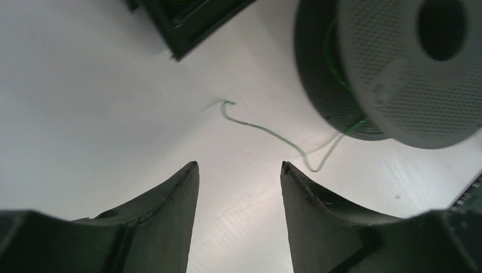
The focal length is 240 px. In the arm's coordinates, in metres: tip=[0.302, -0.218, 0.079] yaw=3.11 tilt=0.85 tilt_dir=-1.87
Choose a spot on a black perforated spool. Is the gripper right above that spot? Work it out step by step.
Black perforated spool: at (333, 102)
Spot straight below the gripper: (217, 152)
Error right in the picture ≈ 0.118 m
Error up in the picture ≈ 0.047 m
Picture right, in the arm's axes = (cos(yaw), sin(yaw)) = (cos(3.11), sin(3.11)) = (-1.000, 0.032)
Picture up, in the arm's axes = (-sin(yaw), cos(yaw)) = (-0.032, -1.000)
Move = error right * picture right + error up * picture up = 0.118 * (-1.000, 0.032) + 0.047 * (-0.032, -1.000) = (-0.120, -0.043) m
New position = tip + move = (0.302, -0.218) + (-0.120, -0.043) = (0.182, -0.261) m
Distance to move = sqrt((-0.120)^2 + (-0.043)^2) = 0.127 m
Lined up (within 0.02 m)? 0.127 >= 0.02, so no
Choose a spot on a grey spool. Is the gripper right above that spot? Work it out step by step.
Grey spool: at (410, 41)
Spot straight below the gripper: (217, 152)
Error right in the picture ≈ 0.136 m
Error up in the picture ≈ 0.088 m
Picture right, in the arm's axes = (cos(yaw), sin(yaw)) = (cos(3.11), sin(3.11)) = (-1.000, 0.032)
Picture up, in the arm's axes = (-sin(yaw), cos(yaw)) = (-0.032, -1.000)
Move = error right * picture right + error up * picture up = 0.136 * (-1.000, 0.032) + 0.088 * (-0.032, -1.000) = (-0.139, -0.084) m
New position = tip + move = (0.302, -0.218) + (-0.139, -0.084) = (0.163, -0.302) m
Distance to move = sqrt((-0.139)^2 + (-0.084)^2) = 0.162 m
Lined up (within 0.02 m)? 0.162 >= 0.02, so no
